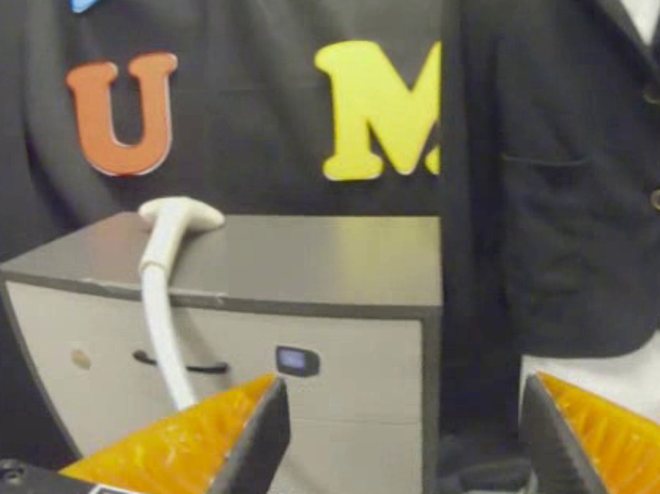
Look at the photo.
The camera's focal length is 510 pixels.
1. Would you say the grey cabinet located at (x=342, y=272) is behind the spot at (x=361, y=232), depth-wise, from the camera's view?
No.
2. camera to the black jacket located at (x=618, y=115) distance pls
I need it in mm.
About 428 millimetres.
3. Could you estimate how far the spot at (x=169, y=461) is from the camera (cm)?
About 10.6 centimetres.
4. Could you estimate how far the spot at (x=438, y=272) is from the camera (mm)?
About 499 millimetres.
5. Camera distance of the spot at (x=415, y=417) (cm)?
About 47.7 centimetres.
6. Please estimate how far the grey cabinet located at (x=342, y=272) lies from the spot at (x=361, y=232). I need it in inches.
About 6.2 inches.
